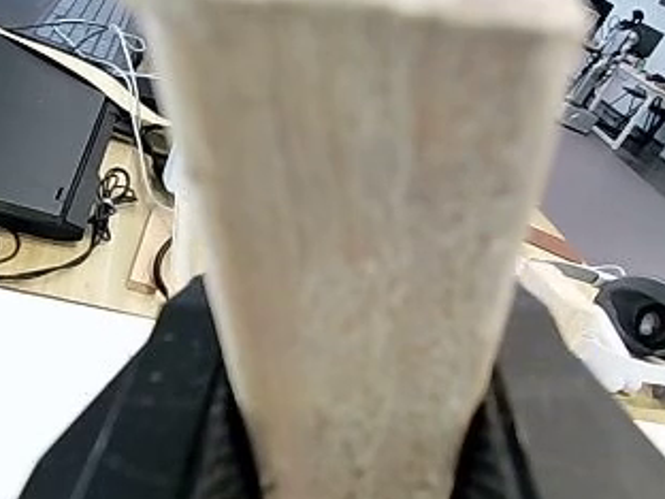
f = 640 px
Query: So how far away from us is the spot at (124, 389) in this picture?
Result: 64 millimetres
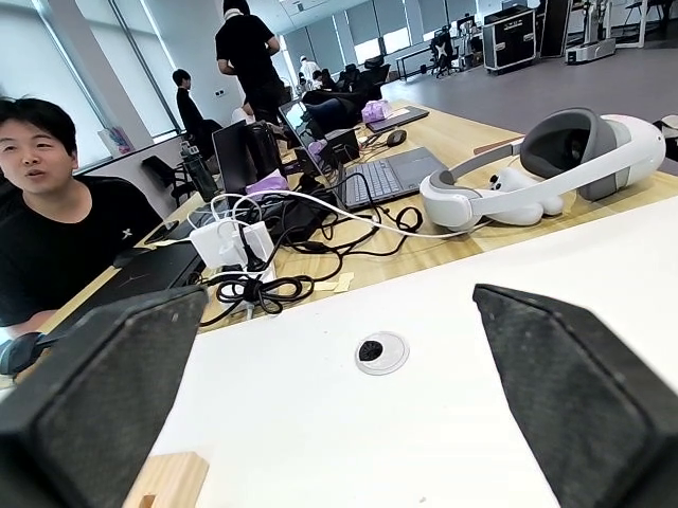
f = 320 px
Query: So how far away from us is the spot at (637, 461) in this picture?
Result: 46 millimetres
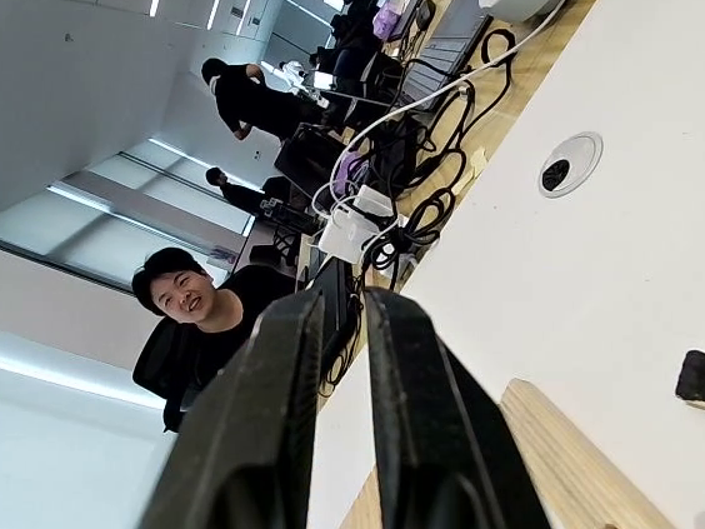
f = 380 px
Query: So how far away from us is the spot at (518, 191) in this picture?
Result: 364 millimetres
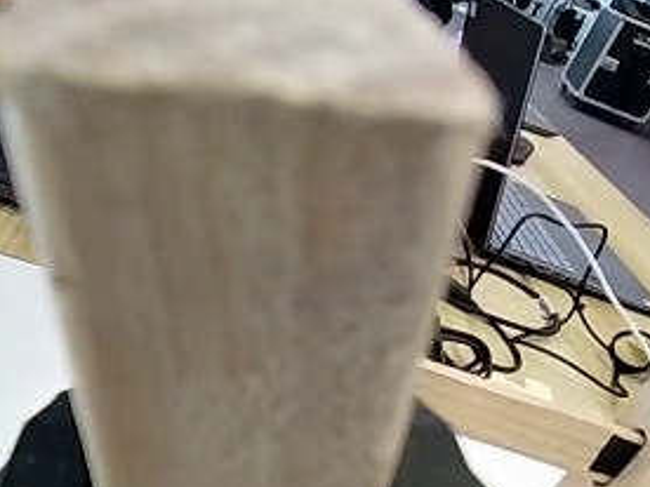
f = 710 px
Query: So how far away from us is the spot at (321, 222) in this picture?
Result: 50 millimetres
